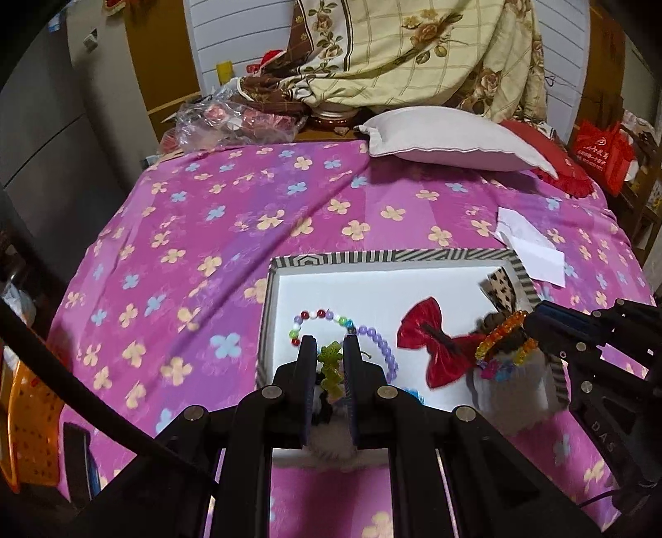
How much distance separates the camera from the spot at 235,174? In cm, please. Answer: 50.4 centimetres
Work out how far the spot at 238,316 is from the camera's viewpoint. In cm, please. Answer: 29.6 centimetres
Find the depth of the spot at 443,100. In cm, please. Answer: 59.2 centimetres
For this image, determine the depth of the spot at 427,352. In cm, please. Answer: 25.5 centimetres
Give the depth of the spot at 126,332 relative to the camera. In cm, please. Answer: 28.3 centimetres
